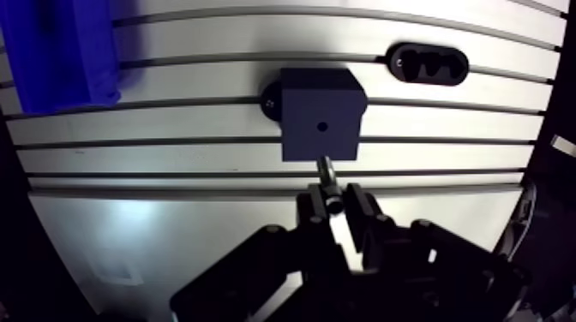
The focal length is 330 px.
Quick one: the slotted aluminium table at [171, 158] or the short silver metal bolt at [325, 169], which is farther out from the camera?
The slotted aluminium table
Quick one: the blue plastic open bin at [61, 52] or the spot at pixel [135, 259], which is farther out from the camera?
The spot at pixel [135, 259]
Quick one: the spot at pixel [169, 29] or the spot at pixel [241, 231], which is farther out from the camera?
The spot at pixel [241, 231]
